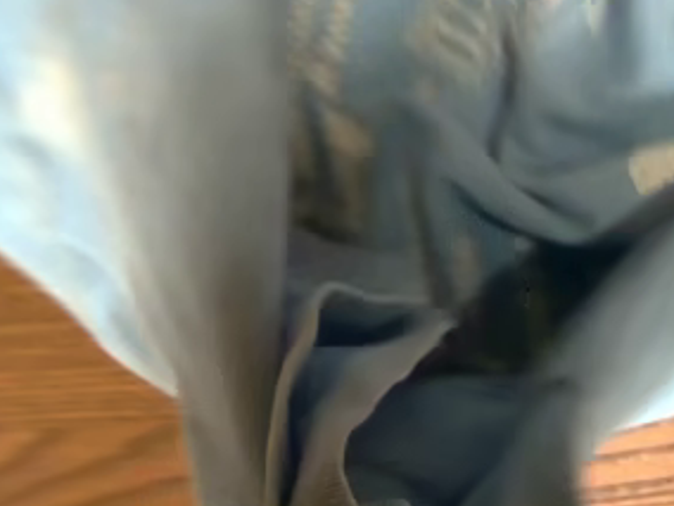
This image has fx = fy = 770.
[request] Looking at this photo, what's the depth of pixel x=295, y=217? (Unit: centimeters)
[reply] Around 22.3 centimeters.
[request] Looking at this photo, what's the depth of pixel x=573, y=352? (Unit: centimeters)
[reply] Around 21.9 centimeters.
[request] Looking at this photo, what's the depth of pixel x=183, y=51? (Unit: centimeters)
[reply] Around 20.8 centimeters.
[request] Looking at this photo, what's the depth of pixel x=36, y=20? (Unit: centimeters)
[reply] Around 21.2 centimeters.
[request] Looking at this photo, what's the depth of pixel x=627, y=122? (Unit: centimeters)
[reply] Around 20.5 centimeters.
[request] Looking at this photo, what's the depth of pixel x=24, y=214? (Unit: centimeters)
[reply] Around 23.4 centimeters.
